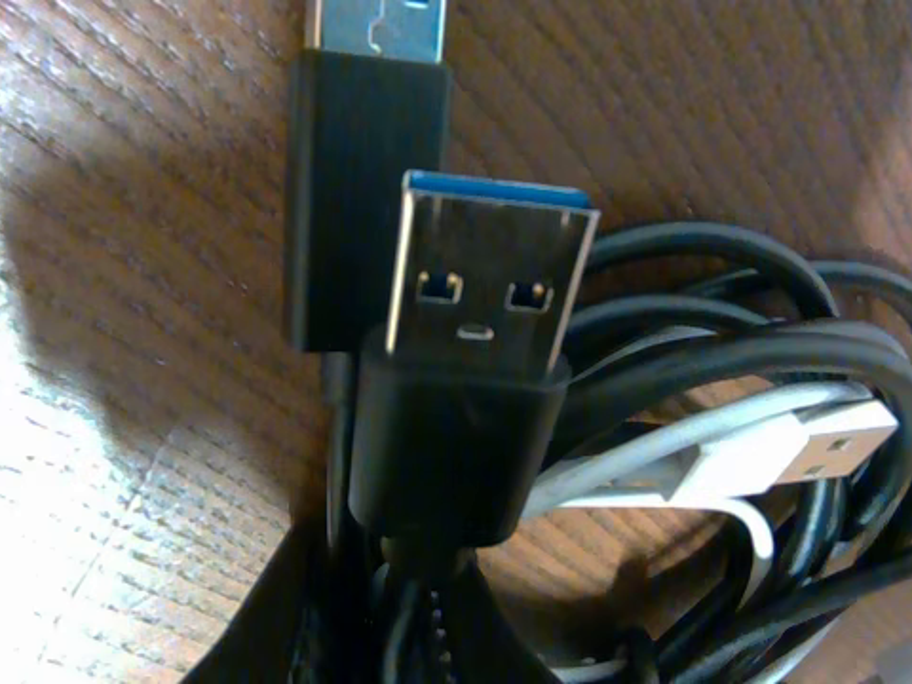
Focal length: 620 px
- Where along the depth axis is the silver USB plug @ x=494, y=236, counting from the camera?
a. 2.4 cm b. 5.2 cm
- b.
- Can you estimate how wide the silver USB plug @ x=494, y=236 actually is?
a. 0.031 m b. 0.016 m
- b.
